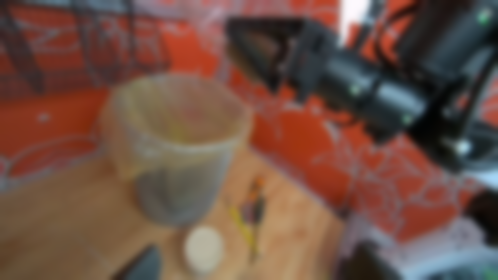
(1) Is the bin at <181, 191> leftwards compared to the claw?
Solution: Yes.
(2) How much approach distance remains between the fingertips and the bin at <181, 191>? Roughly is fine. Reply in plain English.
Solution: The axial distance from the jaws to the bin at <181, 191> is 27 cm.
